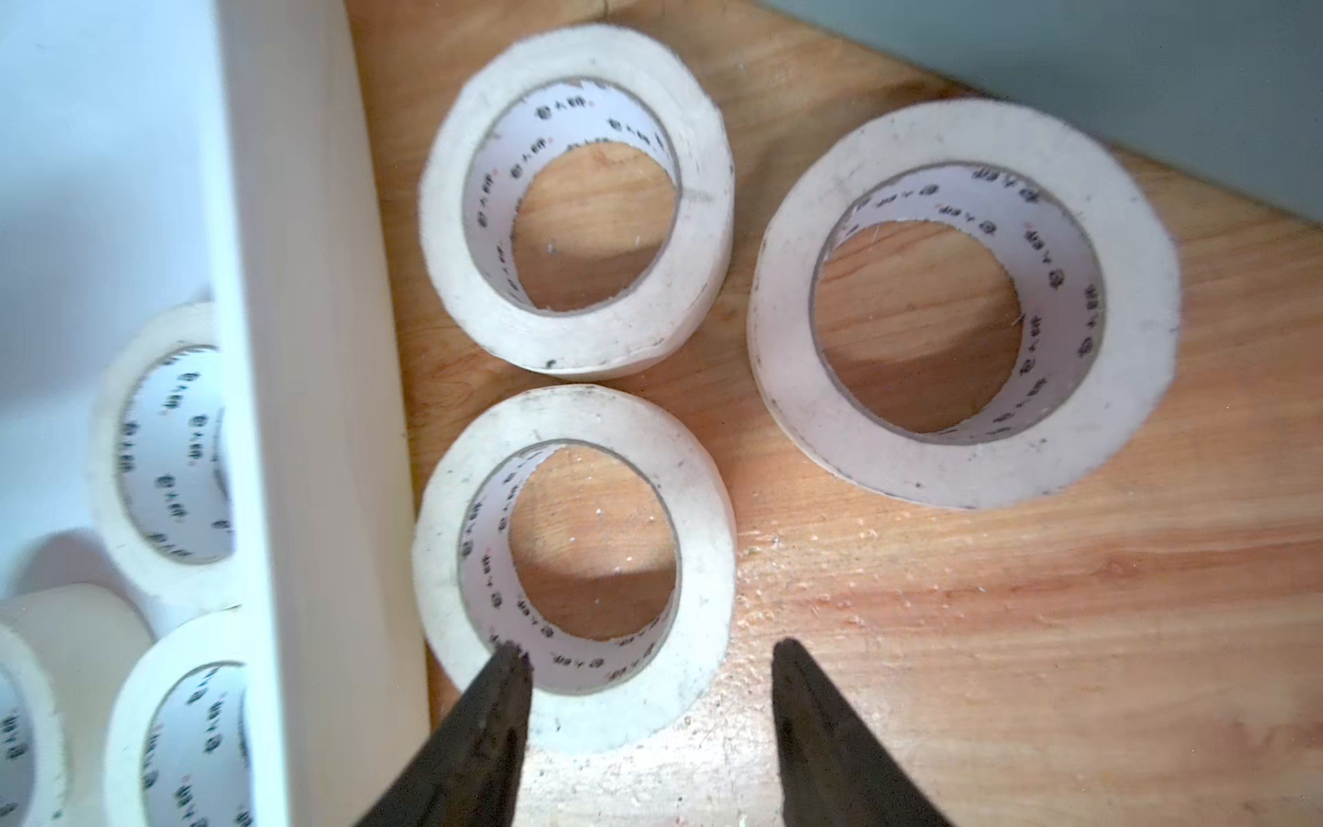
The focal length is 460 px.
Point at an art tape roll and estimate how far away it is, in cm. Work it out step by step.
Pixel: (985, 167)
Edges: (944, 505), (987, 101)
Apparent size = √((987 − 944)² + (505 − 101)²) = 406 px
Real size ≈ 11.6 cm
Depth = focal length × real size ÷ apparent size = 460 × 11.6 ÷ 406 = 13.1 cm
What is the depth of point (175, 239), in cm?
23.6
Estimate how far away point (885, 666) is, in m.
0.173
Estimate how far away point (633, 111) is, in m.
0.169
